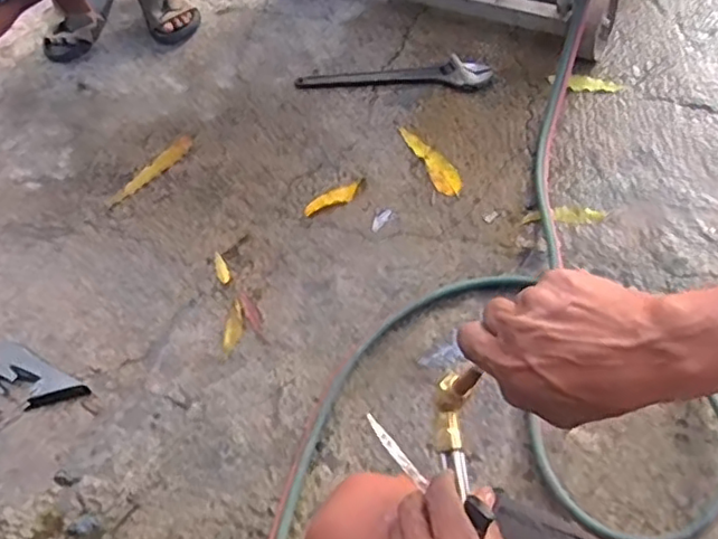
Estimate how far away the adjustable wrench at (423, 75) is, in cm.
131.3
